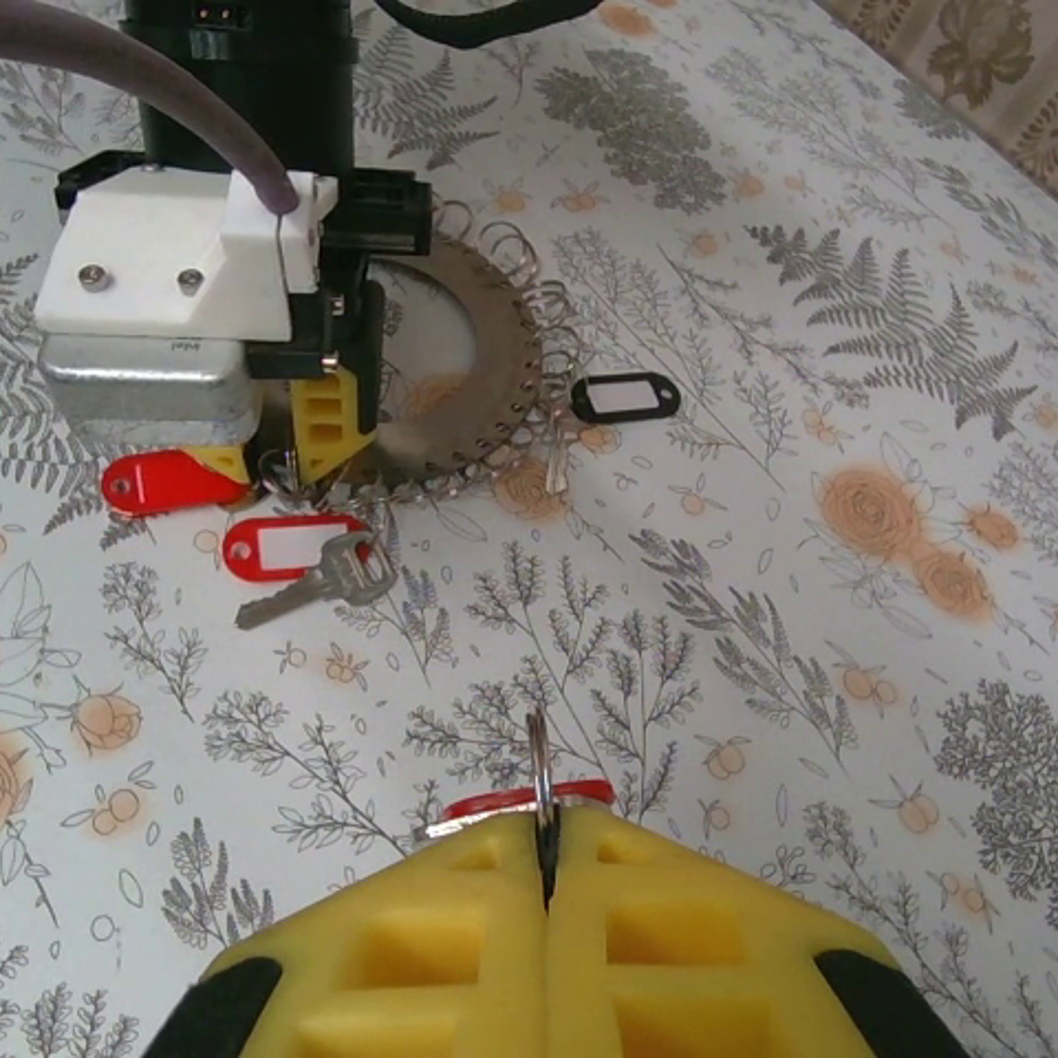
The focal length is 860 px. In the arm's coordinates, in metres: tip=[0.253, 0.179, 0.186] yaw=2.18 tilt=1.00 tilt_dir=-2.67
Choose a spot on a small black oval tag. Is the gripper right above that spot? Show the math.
Small black oval tag: pixel (622, 397)
Where the gripper would land: (412, 973)
Error right in the picture: about 0.072 m
Error up in the picture: about 0.212 m
Picture right, in the arm's axes = (cos(yaw), sin(yaw)) = (cos(2.18), sin(2.18)) = (-0.572, 0.820)
Picture up, in the arm's axes = (-sin(yaw), cos(yaw)) = (-0.820, -0.572)
Move = error right * picture right + error up * picture up = 0.072 * (-0.572, 0.820) + 0.212 * (-0.820, -0.572) = (-0.215, -0.062) m
Target = tip + move = (0.253, 0.179) + (-0.215, -0.062) = (0.038, 0.117) m
Distance to move = sqrt((-0.215)^2 + (-0.062)^2) = 0.224 m
Lined up (within 0.02 m)? 0.224 >= 0.02, so no
